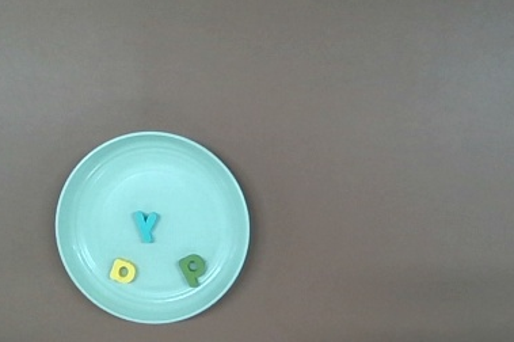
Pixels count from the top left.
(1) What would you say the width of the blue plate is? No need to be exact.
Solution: 20 cm
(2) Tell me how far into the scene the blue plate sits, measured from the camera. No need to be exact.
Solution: 57 cm
